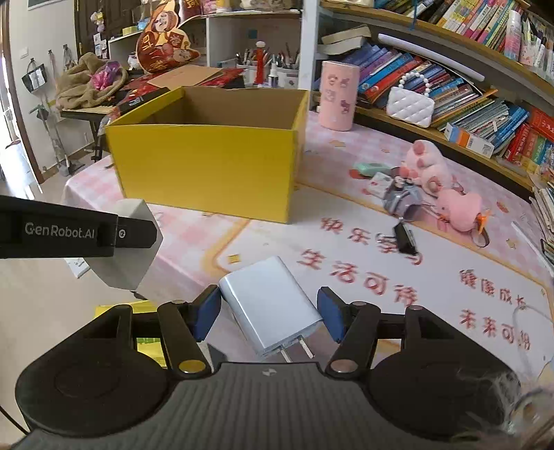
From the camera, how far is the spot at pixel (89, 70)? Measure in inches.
Approx. 33.3 inches
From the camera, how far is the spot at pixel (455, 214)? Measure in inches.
Approx. 12.3 inches
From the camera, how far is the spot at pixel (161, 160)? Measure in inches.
Approx. 11.3 inches
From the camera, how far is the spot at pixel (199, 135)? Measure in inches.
Approx. 10.0 inches
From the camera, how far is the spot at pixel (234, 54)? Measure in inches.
Approx. 35.0 inches
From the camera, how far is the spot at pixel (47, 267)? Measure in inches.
Approx. 44.8 inches
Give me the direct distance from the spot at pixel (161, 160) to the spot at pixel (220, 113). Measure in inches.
Approx. 8.4 inches
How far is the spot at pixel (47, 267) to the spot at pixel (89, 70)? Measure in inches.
Approx. 45.4 inches
